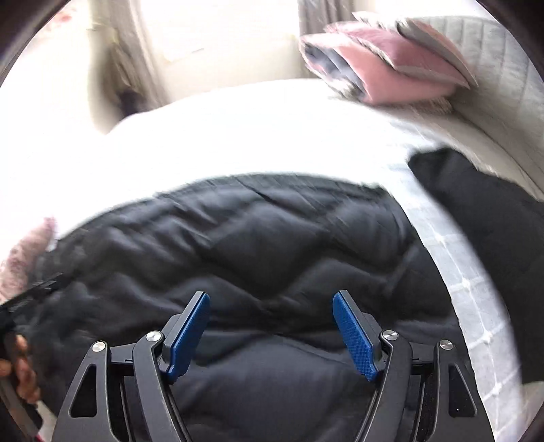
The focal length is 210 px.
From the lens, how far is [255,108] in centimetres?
72.1

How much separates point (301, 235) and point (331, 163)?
0.228m

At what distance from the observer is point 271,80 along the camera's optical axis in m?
1.761

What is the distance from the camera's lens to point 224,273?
0.616ft

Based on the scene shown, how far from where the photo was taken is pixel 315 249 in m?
0.195

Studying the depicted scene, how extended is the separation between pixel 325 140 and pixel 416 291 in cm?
39.7

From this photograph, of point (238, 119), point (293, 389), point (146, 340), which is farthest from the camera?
point (238, 119)

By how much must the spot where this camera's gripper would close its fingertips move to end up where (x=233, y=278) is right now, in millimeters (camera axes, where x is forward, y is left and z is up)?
(55, 36, 0)

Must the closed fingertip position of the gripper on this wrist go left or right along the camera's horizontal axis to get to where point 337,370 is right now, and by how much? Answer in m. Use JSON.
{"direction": "right", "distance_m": 0.046}

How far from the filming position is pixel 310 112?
0.606 metres

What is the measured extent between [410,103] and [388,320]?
0.889 m

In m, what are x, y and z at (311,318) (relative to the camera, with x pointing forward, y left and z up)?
(0.156, -0.031, -0.064)

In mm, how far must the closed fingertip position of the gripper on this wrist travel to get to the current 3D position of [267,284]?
50

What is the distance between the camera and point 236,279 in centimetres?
18.4

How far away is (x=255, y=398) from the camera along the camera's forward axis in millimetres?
114

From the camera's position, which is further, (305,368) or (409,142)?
(409,142)

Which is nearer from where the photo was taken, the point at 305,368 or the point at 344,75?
the point at 305,368

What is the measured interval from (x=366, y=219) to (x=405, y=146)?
14.05 inches

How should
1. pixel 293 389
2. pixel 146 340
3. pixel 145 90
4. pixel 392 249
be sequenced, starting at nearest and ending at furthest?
pixel 146 340, pixel 293 389, pixel 392 249, pixel 145 90

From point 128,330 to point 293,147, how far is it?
443mm

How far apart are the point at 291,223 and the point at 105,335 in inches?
9.10

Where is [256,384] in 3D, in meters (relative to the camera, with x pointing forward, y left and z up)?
(0.121, 0.011, -0.103)

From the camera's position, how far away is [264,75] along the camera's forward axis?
1709 millimetres

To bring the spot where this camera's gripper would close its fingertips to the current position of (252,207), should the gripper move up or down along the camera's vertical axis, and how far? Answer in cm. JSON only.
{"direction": "up", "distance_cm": 7.1}

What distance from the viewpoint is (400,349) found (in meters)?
0.060

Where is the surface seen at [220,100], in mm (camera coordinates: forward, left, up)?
(980, 294, 779)
